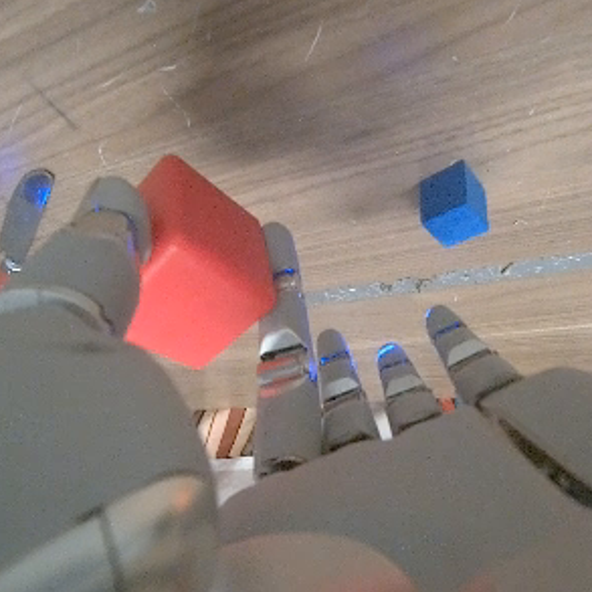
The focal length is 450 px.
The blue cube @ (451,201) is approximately 0.032 metres in width.
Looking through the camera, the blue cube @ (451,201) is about 0.215 metres away.
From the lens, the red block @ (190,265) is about 0.126 metres away.
